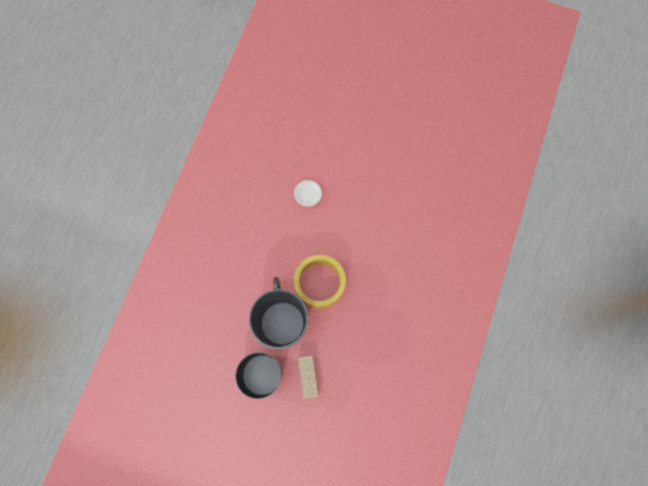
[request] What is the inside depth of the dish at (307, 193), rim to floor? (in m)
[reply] 0.008 m.
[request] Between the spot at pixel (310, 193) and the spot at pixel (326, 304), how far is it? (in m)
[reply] 0.227 m.
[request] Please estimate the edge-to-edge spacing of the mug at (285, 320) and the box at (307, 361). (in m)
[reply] 0.025 m.
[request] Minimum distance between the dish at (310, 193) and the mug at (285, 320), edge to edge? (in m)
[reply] 0.159 m.
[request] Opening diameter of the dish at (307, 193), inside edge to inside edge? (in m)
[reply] 0.047 m.
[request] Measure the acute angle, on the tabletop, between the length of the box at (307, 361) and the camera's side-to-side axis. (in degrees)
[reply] 81°.
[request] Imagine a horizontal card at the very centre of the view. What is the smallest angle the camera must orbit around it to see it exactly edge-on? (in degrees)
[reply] 77°.
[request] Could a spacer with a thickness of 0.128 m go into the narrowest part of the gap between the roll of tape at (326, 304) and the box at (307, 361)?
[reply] Nope.
